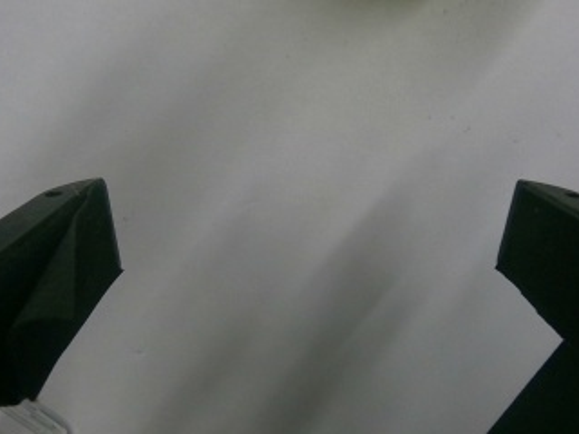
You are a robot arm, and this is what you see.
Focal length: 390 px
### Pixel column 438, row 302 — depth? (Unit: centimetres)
Estimated at 13.4 cm.

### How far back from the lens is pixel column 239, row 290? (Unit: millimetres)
The depth is 133 mm.

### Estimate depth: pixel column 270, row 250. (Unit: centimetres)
Estimated at 13.2 cm.

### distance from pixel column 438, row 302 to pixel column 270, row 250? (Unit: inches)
I get 2.4 in.

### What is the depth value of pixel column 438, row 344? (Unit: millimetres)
Somewhere near 135 mm.

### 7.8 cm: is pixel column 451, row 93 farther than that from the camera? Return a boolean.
True

